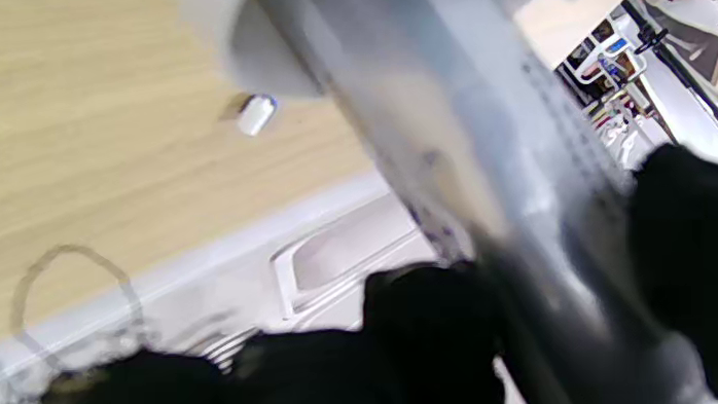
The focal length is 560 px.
how far away is pixel (1, 272) from the camera in this shot
Reply in plain English.
Answer: 0.354 m from the camera.
is the camera less than 0.3 m away from pixel (210, 313)
(yes/no)
Answer: no
Checking: how far is pixel (210, 313) from pixel (482, 35)? Reply in plain English.
Answer: 0.496 m or so.
What distance is pixel (676, 279) from the camera at? Reply in plain English.
Answer: Estimated at 0.068 m.
Which sits closer to the camera, pixel (360, 9) or pixel (195, 307), in this frame? Reply in plain English.
Answer: That's pixel (360, 9).
Estimate the real-world distance between pixel (195, 307) and pixel (676, 279). Reply in plain English.
Answer: They're about 0.519 m apart.
